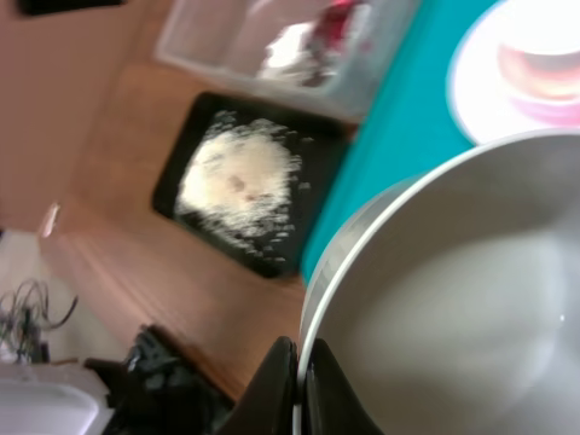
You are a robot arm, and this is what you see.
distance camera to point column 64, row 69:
748 mm.
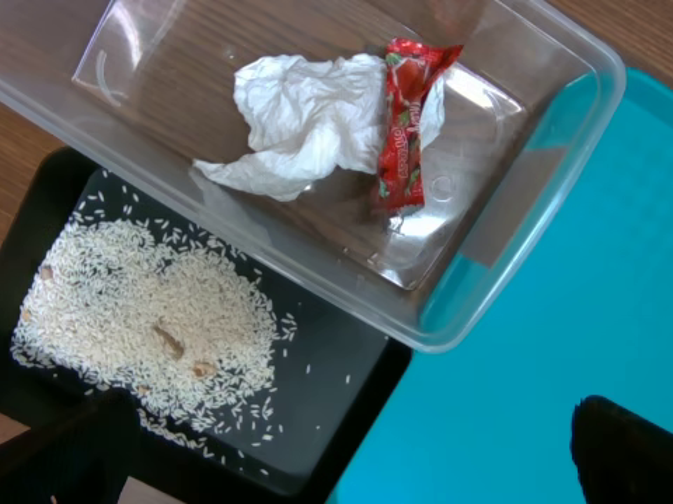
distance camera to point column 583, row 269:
331 mm.
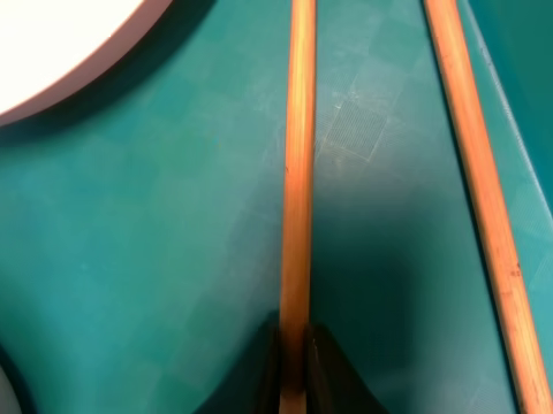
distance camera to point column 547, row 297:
91 mm.
